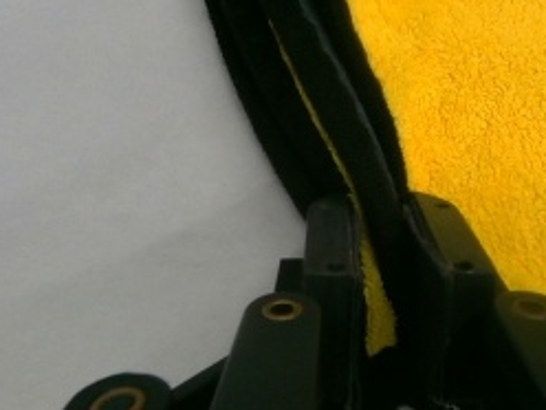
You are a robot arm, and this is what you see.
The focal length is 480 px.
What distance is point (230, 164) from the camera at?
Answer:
0.102 metres
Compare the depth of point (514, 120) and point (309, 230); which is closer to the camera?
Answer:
point (309, 230)
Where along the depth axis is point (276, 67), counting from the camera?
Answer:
0.113 metres
